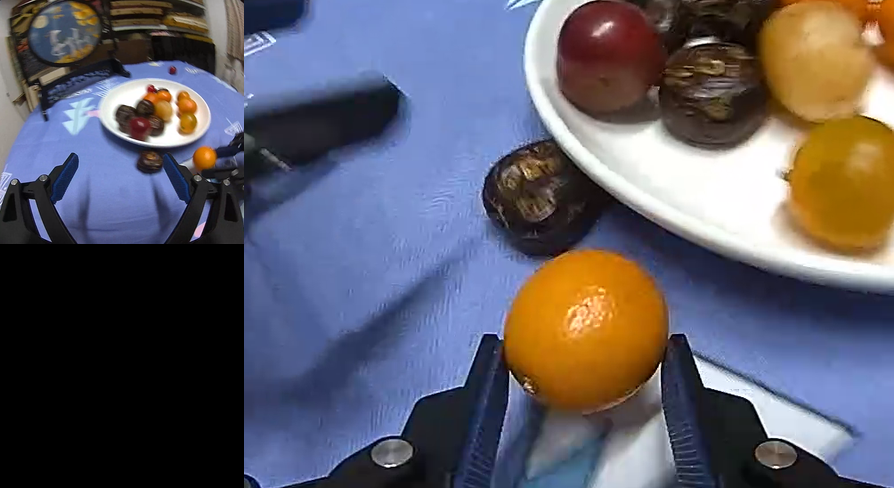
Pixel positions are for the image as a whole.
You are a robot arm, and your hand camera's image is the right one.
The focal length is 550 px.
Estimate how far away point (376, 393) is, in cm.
15.7
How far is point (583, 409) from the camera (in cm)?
11.1
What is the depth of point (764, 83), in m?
0.181
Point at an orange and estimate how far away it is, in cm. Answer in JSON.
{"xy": [586, 329], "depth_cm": 10.7}
